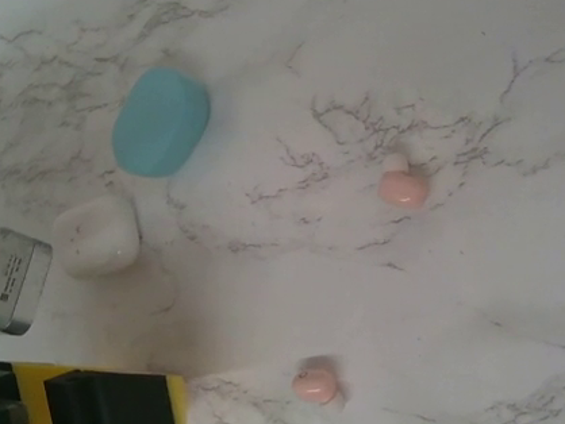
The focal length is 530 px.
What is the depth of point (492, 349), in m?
0.226
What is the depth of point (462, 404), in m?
0.233
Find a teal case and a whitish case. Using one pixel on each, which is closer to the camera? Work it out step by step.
Teal case: pixel (162, 120), depth ≈ 27.0 cm
Whitish case: pixel (95, 234), depth ≈ 30.3 cm
Compare the depths: 27.0 < 30.3
Closer to the camera: teal case
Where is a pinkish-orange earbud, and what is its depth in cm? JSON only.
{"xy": [315, 382], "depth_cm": 25.2}
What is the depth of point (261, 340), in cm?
27.9
